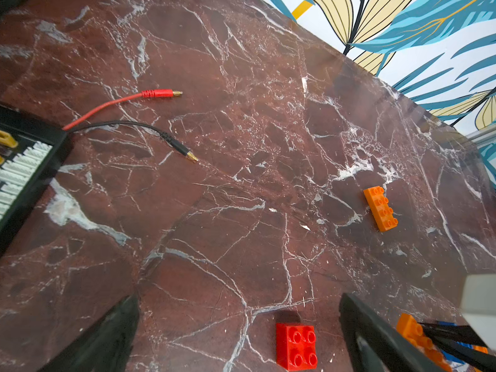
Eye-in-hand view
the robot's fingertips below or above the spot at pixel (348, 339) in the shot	above
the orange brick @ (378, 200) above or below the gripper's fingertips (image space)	above
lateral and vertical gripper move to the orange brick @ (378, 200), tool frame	right by 22 centimeters; down by 8 centimeters
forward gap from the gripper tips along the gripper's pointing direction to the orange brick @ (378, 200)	21 centimeters
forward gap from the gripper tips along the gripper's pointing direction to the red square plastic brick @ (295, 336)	5 centimeters
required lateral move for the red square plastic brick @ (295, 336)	right
